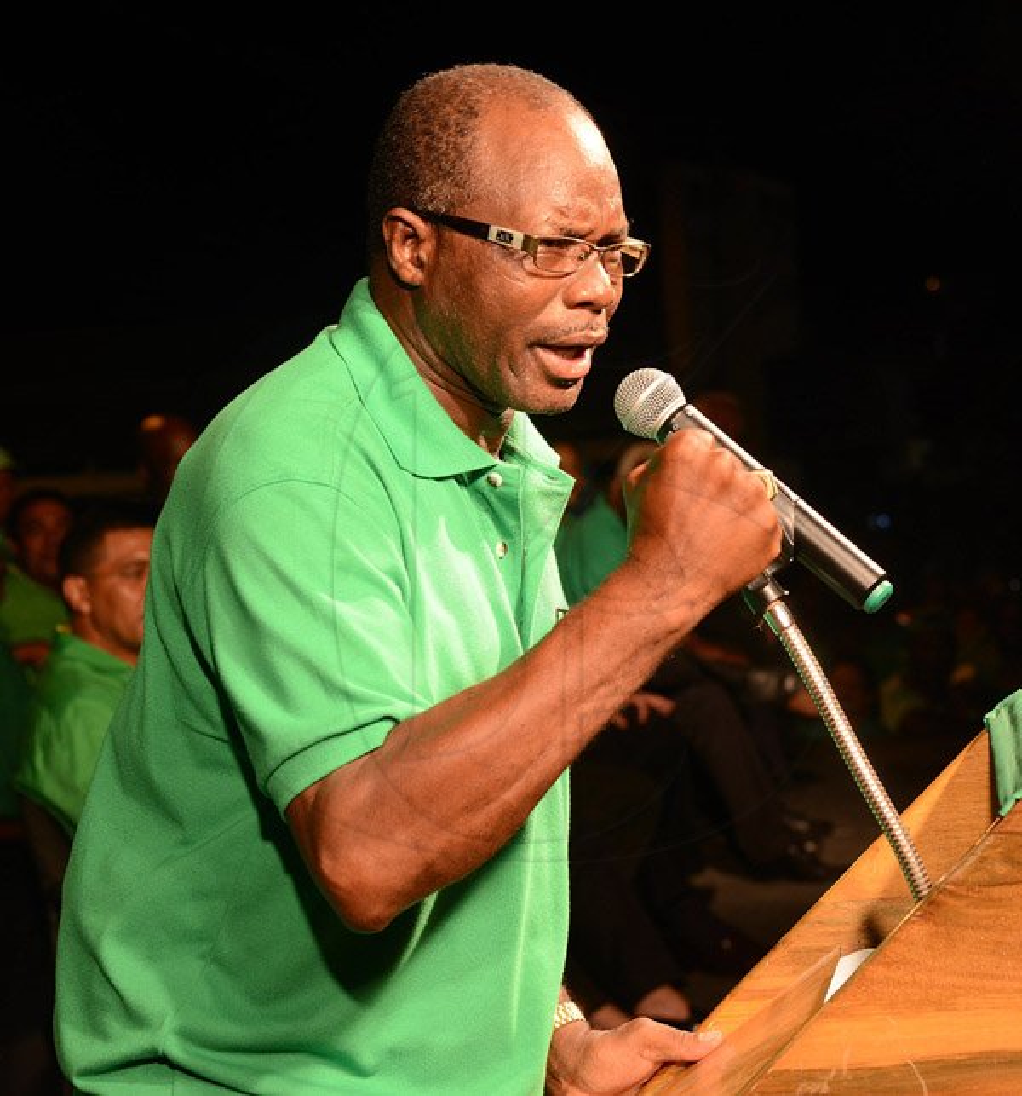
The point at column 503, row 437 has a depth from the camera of 1.77 m.
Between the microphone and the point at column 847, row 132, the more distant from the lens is the point at column 847, row 132.
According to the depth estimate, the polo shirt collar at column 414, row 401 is 1.65 m from the camera.
